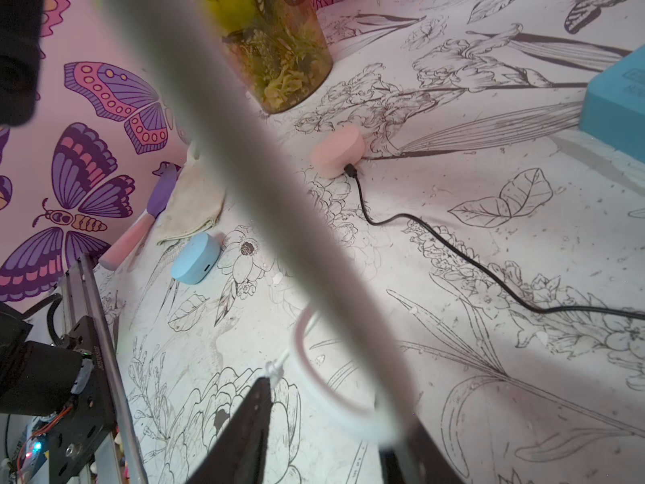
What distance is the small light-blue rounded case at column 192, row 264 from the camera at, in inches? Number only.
11.9
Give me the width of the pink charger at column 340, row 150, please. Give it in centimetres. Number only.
5.5
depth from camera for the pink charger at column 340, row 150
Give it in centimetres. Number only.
27.8
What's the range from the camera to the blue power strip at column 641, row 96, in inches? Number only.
6.1
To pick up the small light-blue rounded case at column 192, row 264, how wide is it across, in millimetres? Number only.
39
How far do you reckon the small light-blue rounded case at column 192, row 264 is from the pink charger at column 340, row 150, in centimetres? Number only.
19.8
